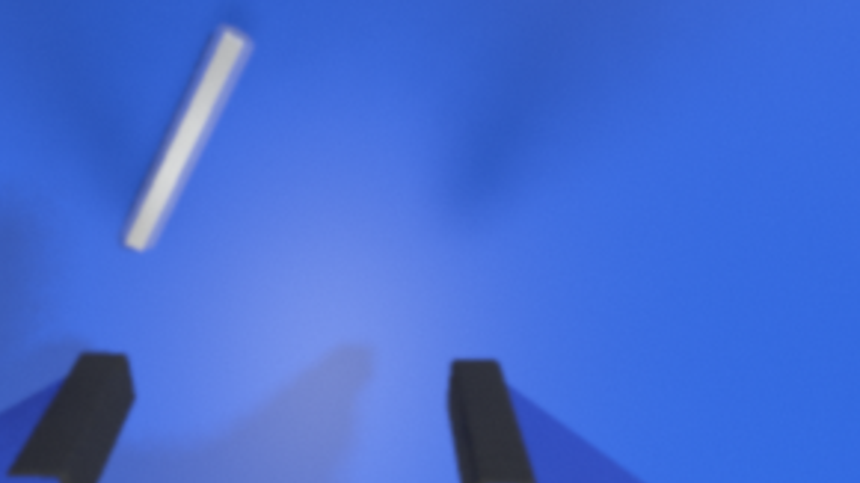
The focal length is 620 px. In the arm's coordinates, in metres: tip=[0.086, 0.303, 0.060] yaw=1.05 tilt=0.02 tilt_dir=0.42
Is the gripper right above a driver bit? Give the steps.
Driver bit: at (188, 134)
Where the gripper would land: (300, 290)
Gap right in the picture ≈ -0.018 m
Gap up in the picture ≈ 0.035 m
Picture right, in the arm's axes = (cos(yaw), sin(yaw)) = (cos(1.05), sin(1.05)) = (0.498, 0.867)
Picture up, in the arm's axes = (-sin(yaw), cos(yaw)) = (-0.867, 0.498)
Move = gap right × picture right + gap up × picture up = -0.018 × (0.498, 0.867) + 0.035 × (-0.867, 0.498) = (-0.039, 0.002) m
New position = tip + move = (0.086, 0.303) + (-0.039, 0.002) = (0.047, 0.305) m
Length of the move = √((-0.039)² + 0.002²) = 0.039 m
Lined up (within 0.02 m)? 0.039 ≥ 0.02, so no
